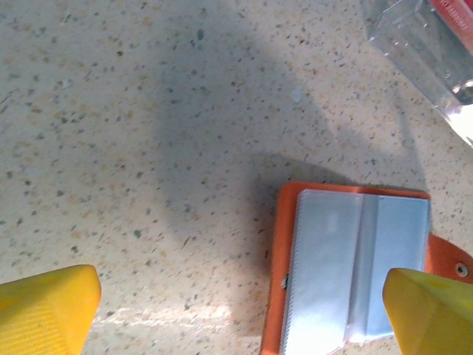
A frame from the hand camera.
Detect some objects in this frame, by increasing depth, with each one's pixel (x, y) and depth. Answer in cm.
1. clear plastic container: [410, 33]; 20.2 cm
2. orange card holder: [443, 258]; 20.5 cm

